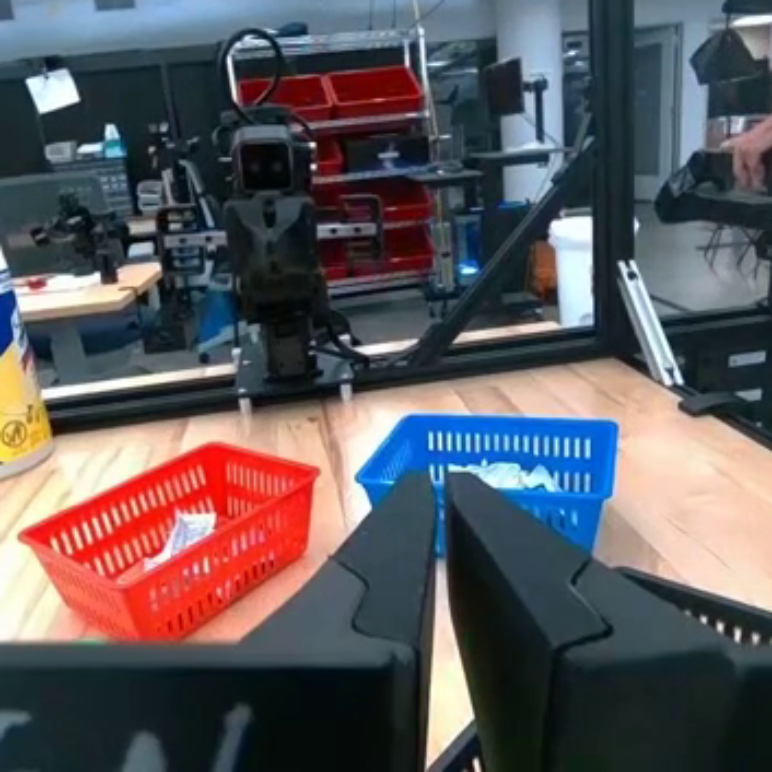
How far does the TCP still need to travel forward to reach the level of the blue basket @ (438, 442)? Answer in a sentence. To be level with the blue basket @ (438, 442), the gripper must still advance 376 millimetres.
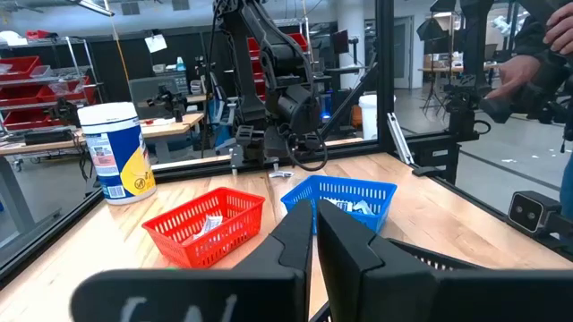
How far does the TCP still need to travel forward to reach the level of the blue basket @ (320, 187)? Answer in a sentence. To be level with the blue basket @ (320, 187), the gripper must still advance 376 millimetres.
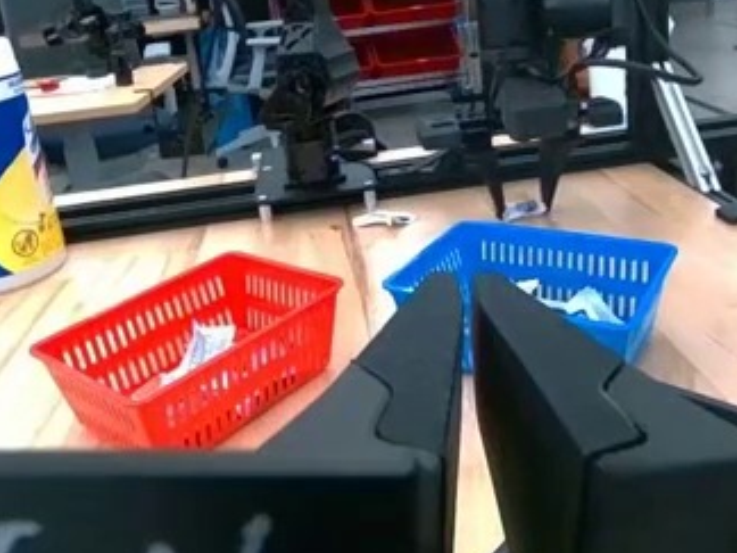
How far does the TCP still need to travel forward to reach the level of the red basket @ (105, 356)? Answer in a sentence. To be level with the red basket @ (105, 356), the gripper must still advance 279 millimetres.
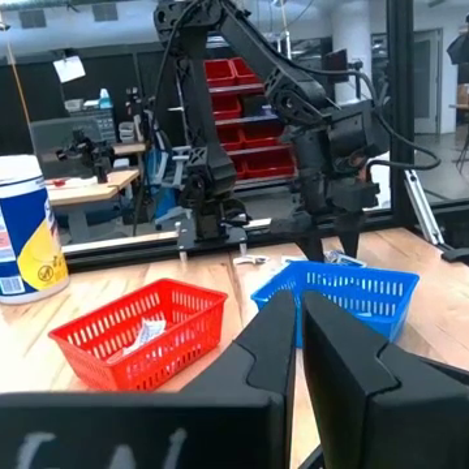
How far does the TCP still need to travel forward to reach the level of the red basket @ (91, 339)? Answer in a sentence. To be level with the red basket @ (91, 339), the gripper must still advance 286 millimetres.
